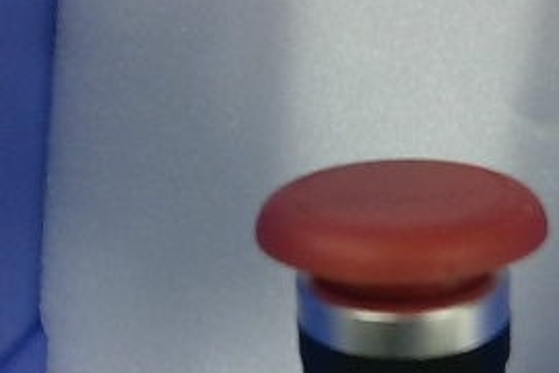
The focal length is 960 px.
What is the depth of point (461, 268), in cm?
13.0
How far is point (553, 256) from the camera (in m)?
0.21
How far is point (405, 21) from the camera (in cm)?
20.3
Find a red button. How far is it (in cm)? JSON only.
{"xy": [397, 229], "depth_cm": 13.1}
